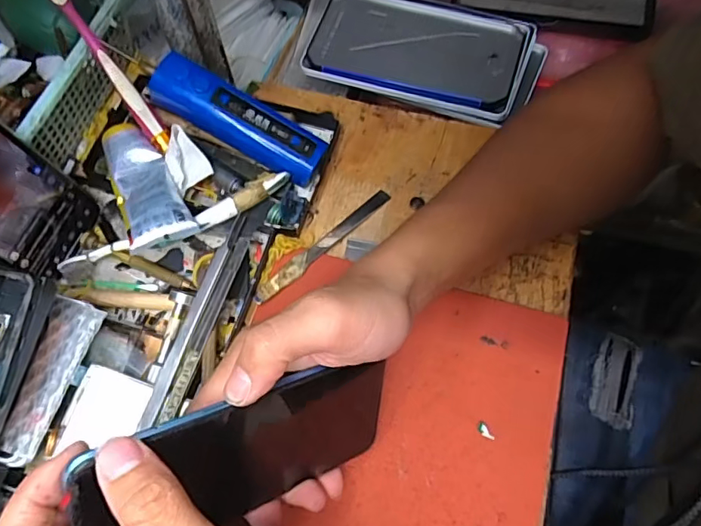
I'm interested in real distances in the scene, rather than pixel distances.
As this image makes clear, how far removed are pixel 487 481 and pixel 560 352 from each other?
3.69 inches

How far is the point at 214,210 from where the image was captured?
1.192ft

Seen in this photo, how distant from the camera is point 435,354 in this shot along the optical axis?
0.343 metres

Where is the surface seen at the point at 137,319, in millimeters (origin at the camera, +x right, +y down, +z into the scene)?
(-148, 39, 357)

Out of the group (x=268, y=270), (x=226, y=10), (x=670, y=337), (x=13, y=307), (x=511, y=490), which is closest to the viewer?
(x=13, y=307)

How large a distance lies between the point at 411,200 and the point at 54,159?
27.3cm

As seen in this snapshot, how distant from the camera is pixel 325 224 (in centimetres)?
38.9

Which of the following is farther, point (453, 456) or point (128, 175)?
point (128, 175)

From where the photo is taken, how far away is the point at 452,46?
453 millimetres

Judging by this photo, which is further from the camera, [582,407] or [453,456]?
[582,407]

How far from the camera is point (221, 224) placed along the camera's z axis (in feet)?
1.209

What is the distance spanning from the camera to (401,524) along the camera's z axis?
0.306 metres

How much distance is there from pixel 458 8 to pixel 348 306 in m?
0.351

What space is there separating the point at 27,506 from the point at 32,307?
122mm

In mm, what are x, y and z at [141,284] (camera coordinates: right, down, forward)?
(-149, 15, 367)

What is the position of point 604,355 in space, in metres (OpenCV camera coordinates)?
(0.241, 0.088, 0.504)

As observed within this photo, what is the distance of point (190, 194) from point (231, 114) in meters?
0.068

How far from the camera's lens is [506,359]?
0.340m

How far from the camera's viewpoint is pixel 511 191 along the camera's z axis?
31.2 cm

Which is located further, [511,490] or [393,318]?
[511,490]

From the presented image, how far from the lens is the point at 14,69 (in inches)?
14.67

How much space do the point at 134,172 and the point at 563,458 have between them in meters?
0.438

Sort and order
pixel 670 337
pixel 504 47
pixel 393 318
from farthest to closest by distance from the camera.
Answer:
pixel 670 337, pixel 504 47, pixel 393 318
